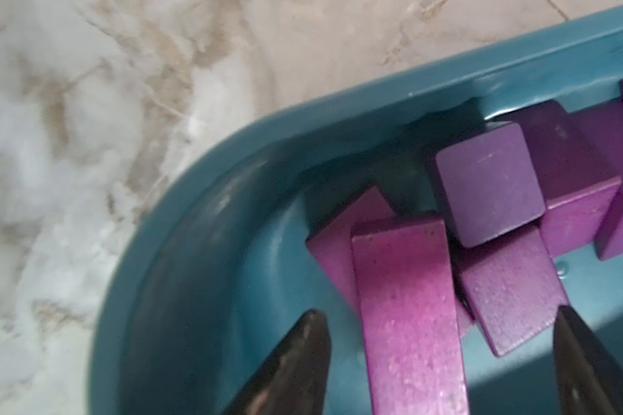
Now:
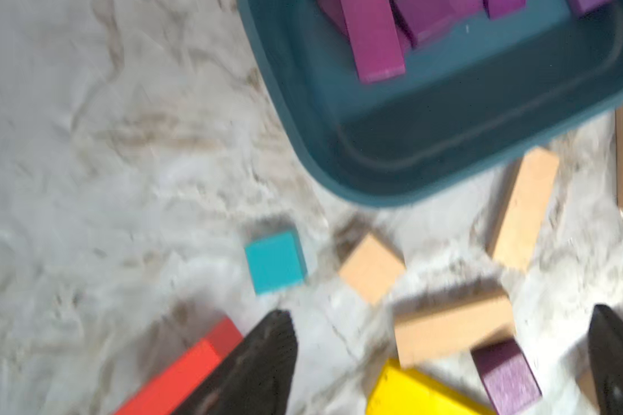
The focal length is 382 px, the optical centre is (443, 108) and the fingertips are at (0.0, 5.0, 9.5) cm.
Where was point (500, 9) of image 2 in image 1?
[620, 252]
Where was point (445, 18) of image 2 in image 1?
[548, 308]
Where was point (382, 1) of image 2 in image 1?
[439, 285]
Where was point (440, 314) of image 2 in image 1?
out of view
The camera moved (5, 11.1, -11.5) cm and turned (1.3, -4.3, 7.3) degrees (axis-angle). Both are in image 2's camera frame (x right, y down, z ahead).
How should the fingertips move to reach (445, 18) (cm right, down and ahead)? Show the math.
Same point in image 1: (548, 308)
Lens distortion: small
Without the rotation = (548, 308) rotated by (-1.3, 4.3, -7.3) degrees = (607, 307)
Parallax in y = 307 - 18 = 289 px
Pixels from centre = 307 - 108 = 199 px
Depth = (focal length * move down - pixels from centre * move ahead) / parallax = (382 * 11.1 - 199 * (-11.5)) / 289 = (4240.2 - (-2288.5)) / 289 = 6528.7 / 289 = 22.6 cm
Right of the camera ~ 0.1 cm
Down from the camera ~ -4.9 cm
Offset = (right, down, depth) - fingertips = (0.1, -4.9, 22.6) - (0.0, 5.0, 9.5) = (0.1, -9.9, 13.1) cm
If I closed now, would that point be between the fingertips? no
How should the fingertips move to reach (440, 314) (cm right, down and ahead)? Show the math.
Same point in image 1: out of view, so can't triangulate
Estimated depth ~ 23.4 cm
Right of the camera ~ -0.2 cm
Down from the camera ~ 11.8 cm
Offset = (right, down, depth) - fingertips = (-0.2, 11.8, 23.4) - (0.0, 5.0, 9.5) = (-0.2, 6.8, 13.9) cm
If I closed now, would that point be between the fingertips? no
